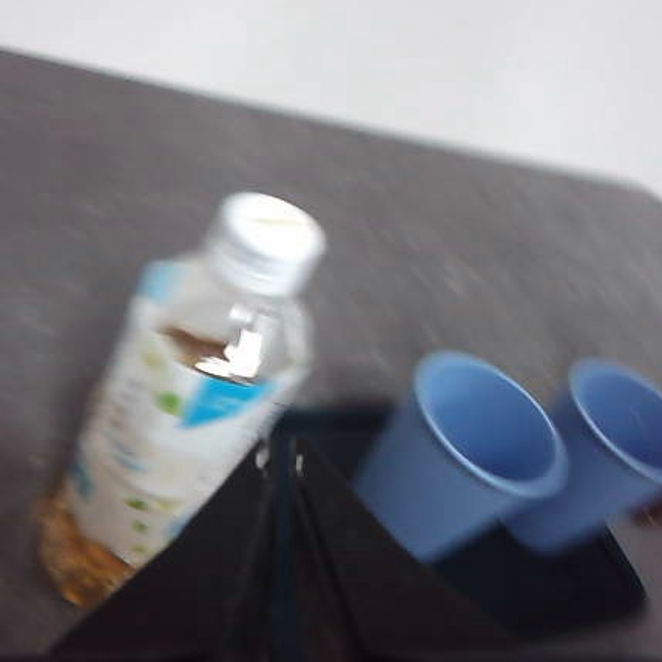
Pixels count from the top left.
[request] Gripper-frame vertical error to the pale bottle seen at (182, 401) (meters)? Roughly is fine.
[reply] down: 0.04 metres
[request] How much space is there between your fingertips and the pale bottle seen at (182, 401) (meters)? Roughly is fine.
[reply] 0.11 metres
